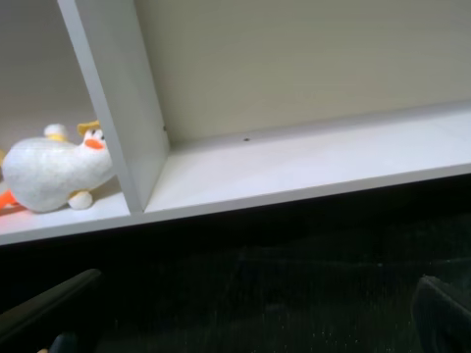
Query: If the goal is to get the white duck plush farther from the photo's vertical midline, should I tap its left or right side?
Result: Right
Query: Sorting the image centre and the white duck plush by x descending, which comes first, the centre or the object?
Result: The centre
